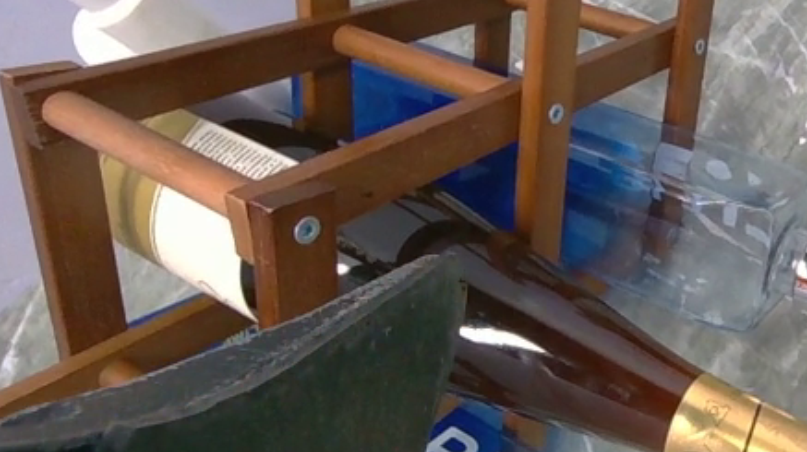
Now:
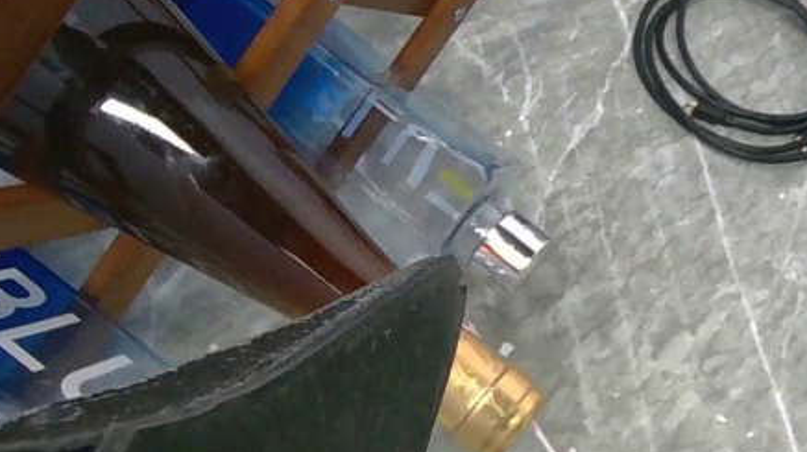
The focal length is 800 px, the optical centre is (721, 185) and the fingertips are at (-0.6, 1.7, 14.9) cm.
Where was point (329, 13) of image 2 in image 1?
[562, 133]
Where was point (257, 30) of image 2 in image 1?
[521, 173]
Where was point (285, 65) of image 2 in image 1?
[551, 199]
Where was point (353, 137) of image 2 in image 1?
[663, 199]
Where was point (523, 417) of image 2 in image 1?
out of view
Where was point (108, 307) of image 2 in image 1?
[525, 438]
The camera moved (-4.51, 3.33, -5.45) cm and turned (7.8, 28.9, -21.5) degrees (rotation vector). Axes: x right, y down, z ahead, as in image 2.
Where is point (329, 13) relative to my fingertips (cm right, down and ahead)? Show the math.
Same point in image 1: (562, 133)
Lens distortion: small
Without the rotation = (562, 133) rotated by (-7.8, -28.9, 21.5) degrees = (81, 84)
Disparity in x = 81 - 329 = -248 px
Pixels from centre = 81 - 721 = -640 px
Depth = (focal length * move right - pixels from centre * move ahead) / disparity = (800 * (-4.51) - (-640) * (-5.45)) / (-248) = (-3608 - 3488) / (-248) = -7096 / (-248) = 28.6 cm
Right of the camera = (x - centre x) * depth / focal length = (329 - 721) * 28.6 / 800 = -14.0 cm
Down from the camera = (y - centre y) * depth / focal length = (13 - 185) * 28.6 / 800 = -6.1 cm
Offset = (right, down, depth) - fingertips = (-14.0, -6.1, 28.6) - (-0.6, 1.7, 14.9) = (-13.4, -7.8, 13.7) cm
Between the fingers? no
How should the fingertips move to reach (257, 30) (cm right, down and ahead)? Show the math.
Same point in image 1: (521, 173)
Lens distortion: small
Without the rotation = (521, 173) rotated by (-7.8, -28.9, 21.5) degrees = (-8, 107)
Disparity in x = -8 - 257 = -265 px
Pixels from centre = -8 - 721 = -729 px
Depth = (focal length * move right - pixels from centre * move ahead) / disparity = (800 * (-4.51) - (-729) * (-5.45)) / (-265) = (-3608 - 3973.05) / (-265) = -7581.05 / (-265) = 28.6 cm
Right of the camera ≈ -16.8 cm
Down from the camera ≈ -5.6 cm
Offset = (right, down, depth) - fingertips = (-16.8, -5.6, 28.6) - (-0.6, 1.7, 14.9) = (-16.2, -7.3, 13.7) cm
Between the fingers? no
